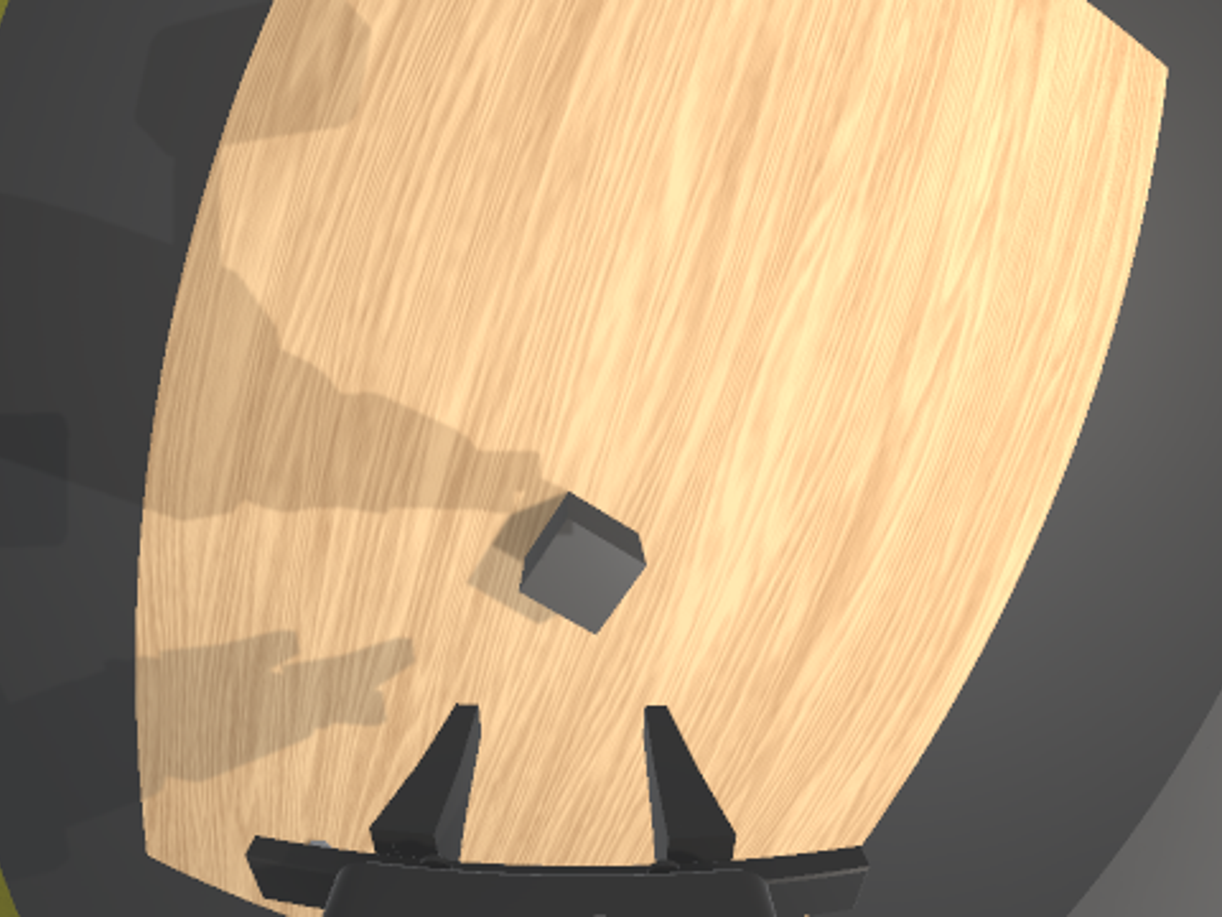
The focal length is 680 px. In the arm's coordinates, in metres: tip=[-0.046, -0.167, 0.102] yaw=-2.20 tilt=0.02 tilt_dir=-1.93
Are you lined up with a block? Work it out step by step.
Block: at (581, 564)
Going straight down, the gripper lands at: (566, 583)
Offset right in the picture ~ 0.005 m
Offset up in the picture ~ 0.006 m
Picture right, in the arm's axes = (cos(yaw), sin(yaw)) = (cos(-2.20), sin(-2.20)) = (-0.589, -0.808)
Picture up, in the arm's axes = (-sin(yaw), cos(yaw)) = (0.808, -0.589)
Move = offset right * picture right + offset up * picture up = 0.005 * (-0.589, -0.808) + 0.006 * (0.808, -0.589) = (0.002, -0.008) m
Goal = tip + move = (-0.046, -0.167) + (0.002, -0.008) = (-0.044, -0.175) m
Distance to move = sqrt(0.002**2 + (-0.008)**2) = 0.008 m
Lined up (within 0.02 m)? 0.008 < 0.02, so yes
